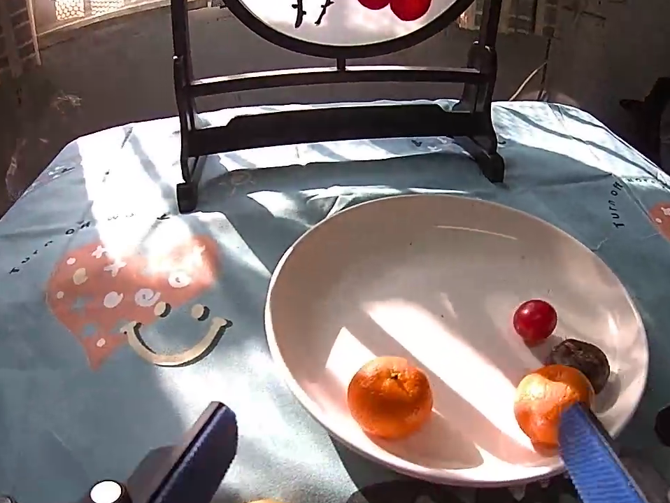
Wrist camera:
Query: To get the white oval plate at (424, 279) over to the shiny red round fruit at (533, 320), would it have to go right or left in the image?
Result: Right.
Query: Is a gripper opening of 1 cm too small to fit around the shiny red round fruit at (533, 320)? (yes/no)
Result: Yes.
